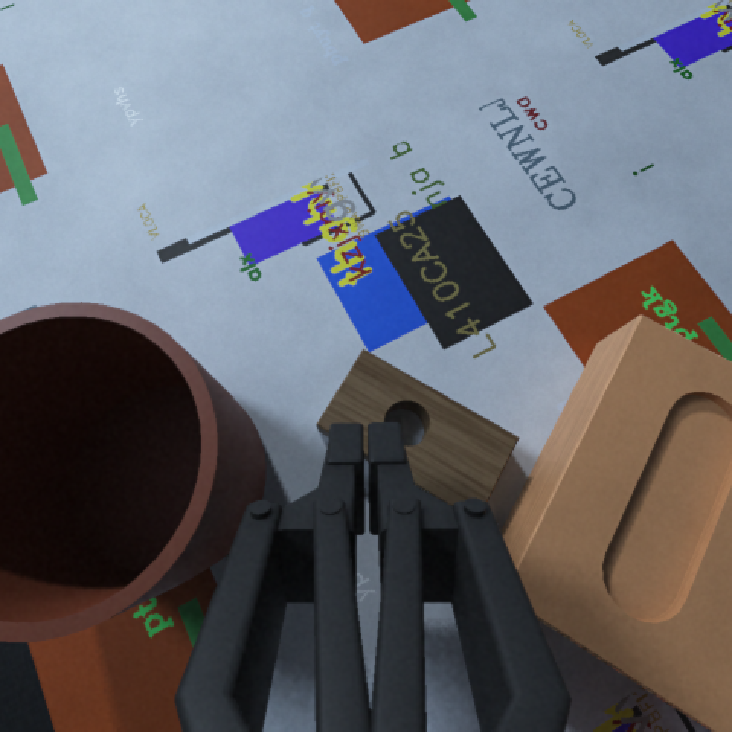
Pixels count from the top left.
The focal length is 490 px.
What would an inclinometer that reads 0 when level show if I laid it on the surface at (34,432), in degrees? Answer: 89 degrees.
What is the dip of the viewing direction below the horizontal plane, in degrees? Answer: 74 degrees.
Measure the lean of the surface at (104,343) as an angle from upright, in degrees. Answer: 0 degrees.
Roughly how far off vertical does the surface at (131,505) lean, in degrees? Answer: 90 degrees.
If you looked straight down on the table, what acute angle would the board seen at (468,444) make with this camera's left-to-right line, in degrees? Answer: 30 degrees.
